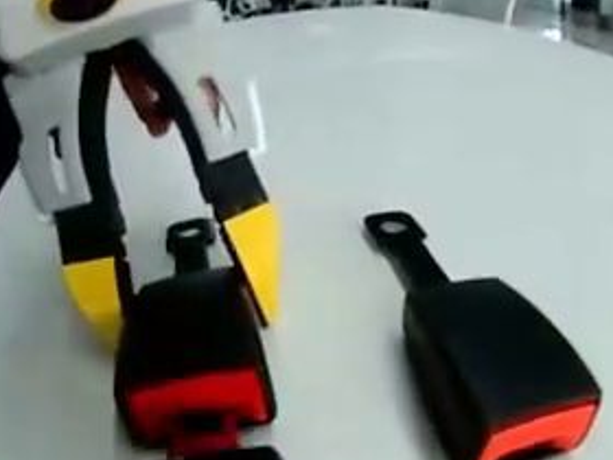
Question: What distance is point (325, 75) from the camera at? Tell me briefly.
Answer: Point (325, 75) has a depth from the camera of 58.3 centimetres.

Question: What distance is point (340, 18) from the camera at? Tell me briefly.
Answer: Point (340, 18) has a depth from the camera of 123.5 centimetres.

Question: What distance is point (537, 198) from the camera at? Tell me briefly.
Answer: Point (537, 198) has a depth from the camera of 27.8 centimetres.

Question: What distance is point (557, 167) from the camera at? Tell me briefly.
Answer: Point (557, 167) has a depth from the camera of 32.2 centimetres.

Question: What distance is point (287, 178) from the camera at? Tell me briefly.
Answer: Point (287, 178) has a depth from the camera of 31.3 centimetres.

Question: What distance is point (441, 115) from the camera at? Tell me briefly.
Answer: Point (441, 115) has a depth from the camera of 42.1 centimetres.

